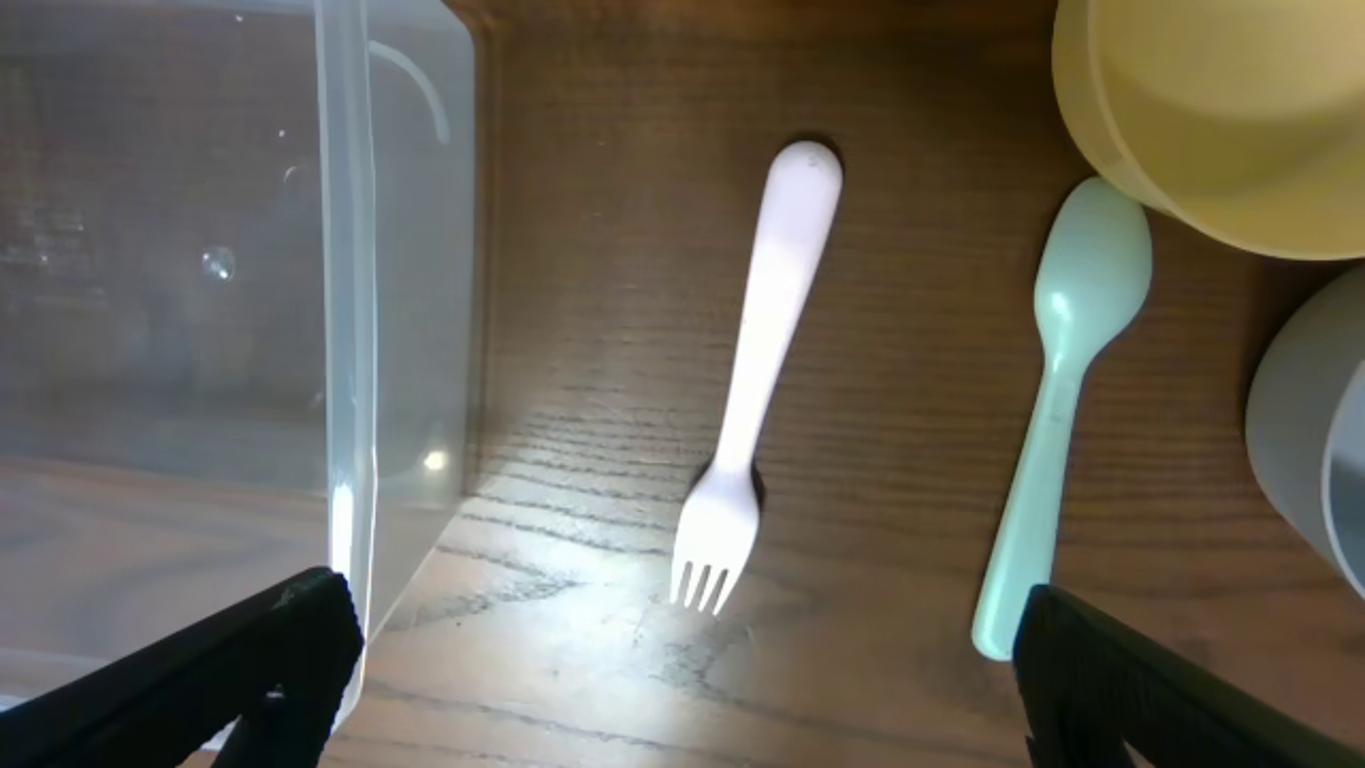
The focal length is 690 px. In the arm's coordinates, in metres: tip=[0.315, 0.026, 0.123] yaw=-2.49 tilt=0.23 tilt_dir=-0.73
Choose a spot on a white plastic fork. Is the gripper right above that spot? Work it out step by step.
White plastic fork: pixel (751, 365)
Where the gripper would land: (697, 407)
Offset right in the image ≈ 0.017 m
Offset up in the image ≈ 0.015 m
Image right, in the arm's axes = (cos(yaw), sin(yaw)) = (cos(-2.49), sin(-2.49)) = (-0.795, -0.606)
Image up, in the arm's axes = (-sin(yaw), cos(yaw)) = (0.606, -0.795)
Move = offset right × image right + offset up × image up = 0.017 × (-0.795, -0.606) + 0.015 × (0.606, -0.795) = (-0.004, -0.022) m
Goal = tip + move = (0.315, 0.026) + (-0.004, -0.022) = (0.311, 0.004) m
Length of the move = √((-0.004)² + (-0.022)²) = 0.022 m
Lined up (within 0.02 m)? 0.022 ≥ 0.02, so no
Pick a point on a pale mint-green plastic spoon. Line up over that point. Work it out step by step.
Pale mint-green plastic spoon: pixel (1061, 406)
Where the gripper would land: (697, 407)
Offset right in the image ≈ 0.113 m
Offset up in the image ≈ 0.003 m
Image right, in the arm's axes = (cos(yaw), sin(yaw)) = (cos(-2.49), sin(-2.49)) = (-0.795, -0.606)
Image up, in the arm's axes = (-sin(yaw), cos(yaw)) = (0.606, -0.795)
Move = offset right × image right + offset up × image up = 0.113 × (-0.795, -0.606) + 0.003 × (0.606, -0.795) = (-0.088, -0.071) m
Goal = tip + move = (0.315, 0.026) + (-0.088, -0.071) = (0.227, -0.045) m
Length of the move = √((-0.088)² + (-0.071)²) = 0.113 m
Lined up before moving (within 0.02 m)? 0.113 ≥ 0.02, so no
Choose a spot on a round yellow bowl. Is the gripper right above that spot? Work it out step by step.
Round yellow bowl: pixel (1216, 107)
Where the gripper would land: (697, 407)
Offset right in the image ≈ 0.148 m
Offset up in the image ≈ 0.092 m
Image right, in the arm's axes = (cos(yaw), sin(yaw)) = (cos(-2.49), sin(-2.49)) = (-0.795, -0.606)
Image up, in the arm's axes = (-sin(yaw), cos(yaw)) = (0.606, -0.795)
Move = offset right × image right + offset up × image up = 0.148 × (-0.795, -0.606) + 0.092 × (0.606, -0.795) = (-0.062, -0.163) m
Goal = tip + move = (0.315, 0.026) + (-0.062, -0.163) = (0.253, -0.137) m
Length of the move = √((-0.062)² + (-0.163)²) = 0.174 m
Lined up (within 0.02 m)? 0.174 ≥ 0.02, so no
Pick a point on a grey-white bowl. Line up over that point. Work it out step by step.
Grey-white bowl: pixel (1319, 461)
Where the gripper would land: (697, 407)
Offset right in the image ≈ 0.158 m
Offset up in the image ≈ 0.000 m
Image right, in the arm's axes = (cos(yaw), sin(yaw)) = (cos(-2.49), sin(-2.49)) = (-0.795, -0.606)
Image up, in the arm's axes = (-sin(yaw), cos(yaw)) = (0.606, -0.795)
Move = offset right × image right + offset up × image up = 0.158 × (-0.795, -0.606) + 0.000 × (0.606, -0.795) = (-0.126, -0.096) m
Goal = tip + move = (0.315, 0.026) + (-0.126, -0.096) = (0.189, -0.070) m
Length of the move = √((-0.126)² + (-0.096)²) = 0.158 m
Lined up before moving (within 0.02 m)? 0.158 ≥ 0.02, so no
